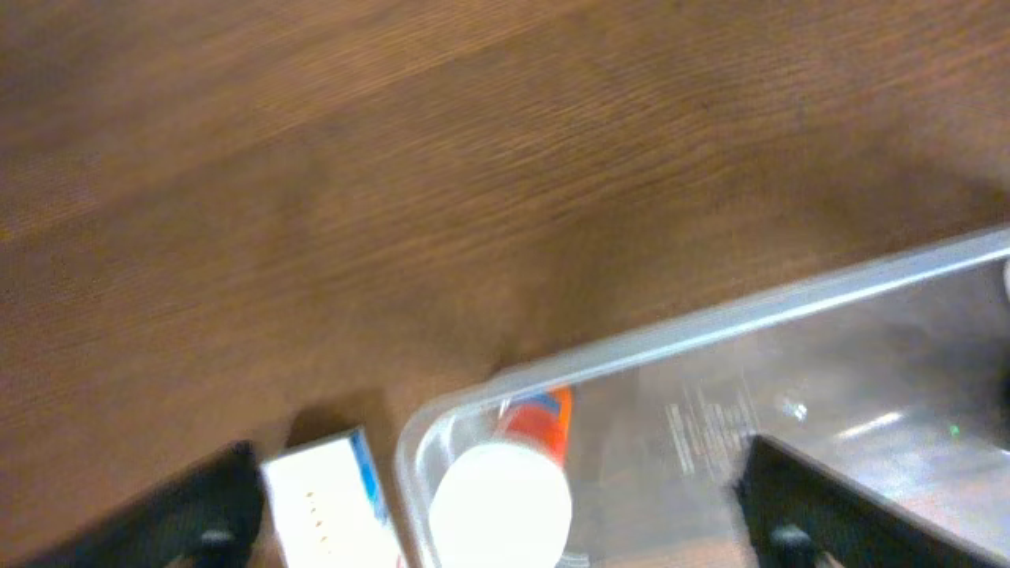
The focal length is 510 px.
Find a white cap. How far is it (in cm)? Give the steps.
Location: (499, 518)
Edges: (433, 504), (570, 504)
Size in the image = 570 - 433 = 137 px
True size ~ 3.5 cm
Distance = focal length * true size / size in the image = 510 * 3.5 / 137 = 13.0 cm
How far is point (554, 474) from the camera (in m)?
0.128
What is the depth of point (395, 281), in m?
0.278
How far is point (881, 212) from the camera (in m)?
0.247
